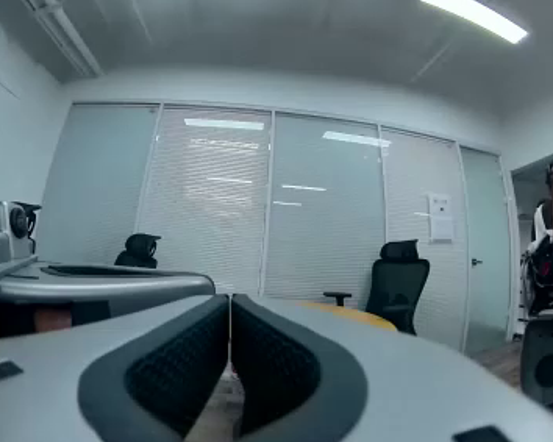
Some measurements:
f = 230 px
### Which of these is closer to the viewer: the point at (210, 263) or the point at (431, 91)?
point at (210, 263)

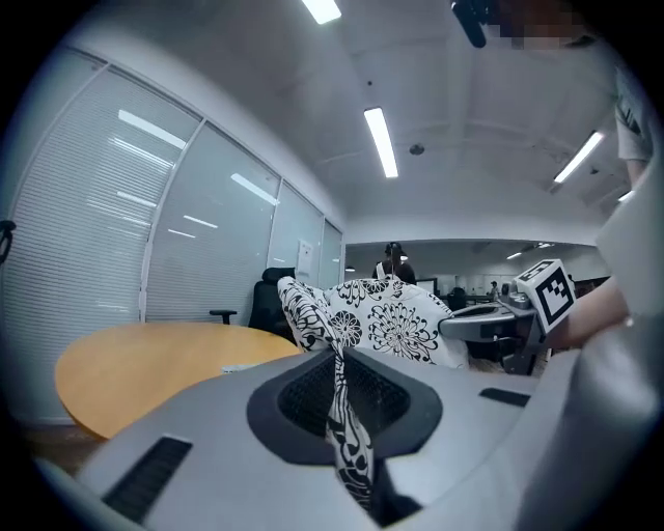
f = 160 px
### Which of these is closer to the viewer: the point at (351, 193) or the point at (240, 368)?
point at (240, 368)

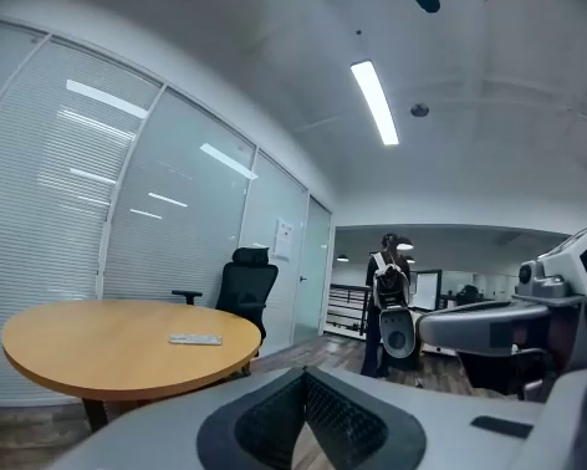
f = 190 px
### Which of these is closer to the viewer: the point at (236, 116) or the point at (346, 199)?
point at (236, 116)

